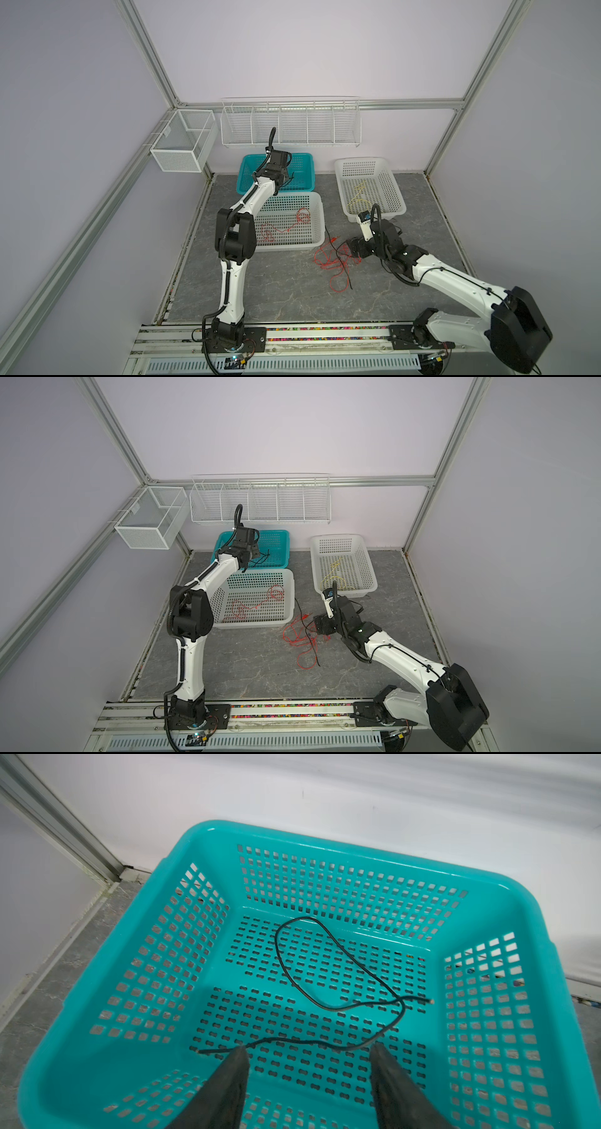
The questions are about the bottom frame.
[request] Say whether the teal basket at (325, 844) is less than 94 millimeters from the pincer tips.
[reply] No.
